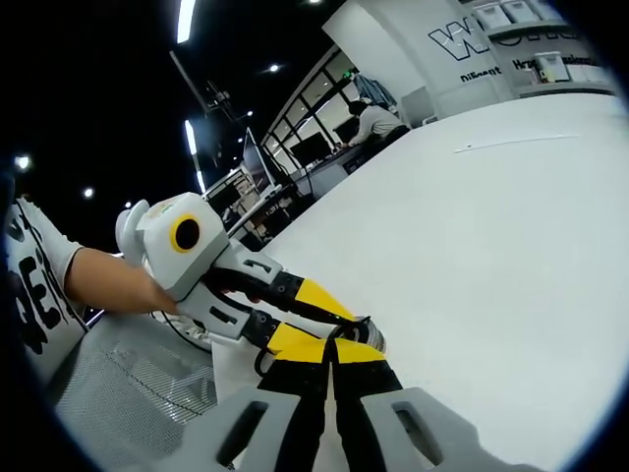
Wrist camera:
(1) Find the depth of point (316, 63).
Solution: Close to 249.5 cm.
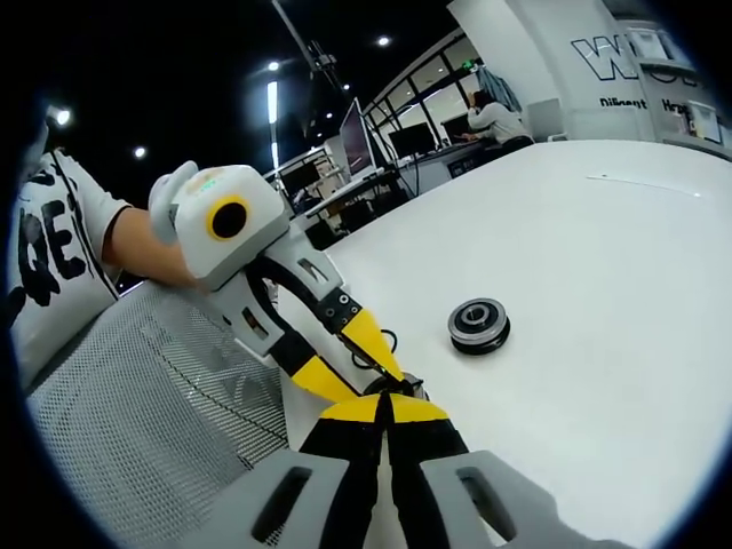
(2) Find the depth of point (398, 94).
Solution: Close to 338.1 cm.
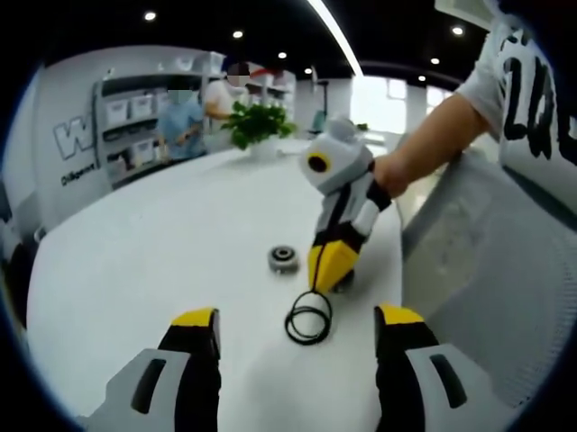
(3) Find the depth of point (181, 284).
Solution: Close to 21.8 cm.
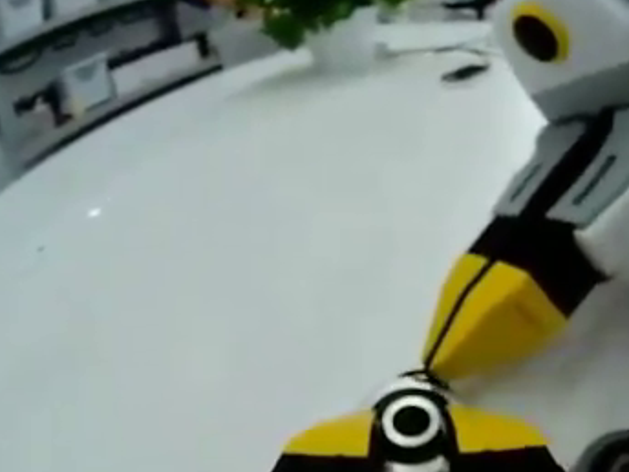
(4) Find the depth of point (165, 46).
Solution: Close to 246.6 cm.
